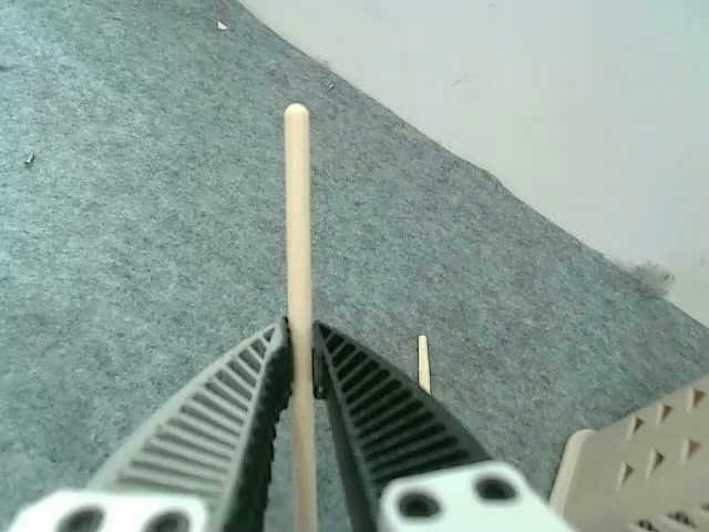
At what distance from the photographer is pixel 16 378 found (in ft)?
0.62

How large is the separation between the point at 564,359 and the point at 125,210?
26.5 centimetres

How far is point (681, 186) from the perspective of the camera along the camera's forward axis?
1.164 ft

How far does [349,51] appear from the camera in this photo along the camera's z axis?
432mm

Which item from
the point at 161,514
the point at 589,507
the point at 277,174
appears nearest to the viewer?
the point at 161,514

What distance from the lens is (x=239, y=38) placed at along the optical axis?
41.0 cm

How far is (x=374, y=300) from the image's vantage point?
28.1 centimetres

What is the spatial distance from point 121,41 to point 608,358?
0.39 m

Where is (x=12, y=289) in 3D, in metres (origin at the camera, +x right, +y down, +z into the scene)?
(-0.145, 0.009, 0.212)

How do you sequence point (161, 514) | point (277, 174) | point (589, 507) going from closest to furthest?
point (161, 514) → point (589, 507) → point (277, 174)

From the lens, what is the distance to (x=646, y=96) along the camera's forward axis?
13.30 inches

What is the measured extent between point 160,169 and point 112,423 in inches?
5.98

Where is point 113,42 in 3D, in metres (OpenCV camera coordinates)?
(-0.167, -0.157, 0.348)

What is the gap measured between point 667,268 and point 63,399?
1.334ft

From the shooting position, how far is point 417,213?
13.65 inches

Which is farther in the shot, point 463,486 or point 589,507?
point 589,507

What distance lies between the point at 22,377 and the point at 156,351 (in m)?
0.05

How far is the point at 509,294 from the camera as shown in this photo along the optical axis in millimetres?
327

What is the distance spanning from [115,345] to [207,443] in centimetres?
14.6

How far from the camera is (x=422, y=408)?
3.66 inches

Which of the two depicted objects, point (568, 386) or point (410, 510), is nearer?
point (410, 510)

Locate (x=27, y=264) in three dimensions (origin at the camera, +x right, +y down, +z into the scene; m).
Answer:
(-0.145, -0.002, 0.222)

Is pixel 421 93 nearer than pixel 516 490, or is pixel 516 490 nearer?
pixel 516 490
